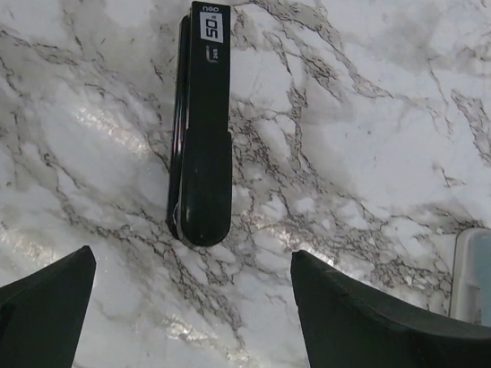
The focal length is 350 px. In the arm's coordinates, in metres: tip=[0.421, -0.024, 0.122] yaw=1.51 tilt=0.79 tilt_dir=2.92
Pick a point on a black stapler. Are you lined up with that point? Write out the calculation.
Black stapler: pixel (199, 207)
Where the gripper would land if lowered straight down: (182, 241)
Gap right in the picture: about 0.009 m
Gap up in the picture: about 0.019 m
Picture right, in the arm's axes = (cos(yaw), sin(yaw)) = (cos(1.51), sin(1.51)) = (0.061, 0.998)
Picture up, in the arm's axes = (-sin(yaw), cos(yaw)) = (-0.998, 0.061)
Move = gap right * picture right + gap up * picture up = 0.009 * (0.061, 0.998) + 0.019 * (-0.998, 0.061) = (-0.018, 0.010) m
Target = tip + move = (0.421, -0.024) + (-0.018, 0.010) = (0.403, -0.014) m
Length of the move = sqrt((-0.018)^2 + 0.010^2) = 0.021 m
Lined up (within 0.02 m)? 0.021 >= 0.02, so no
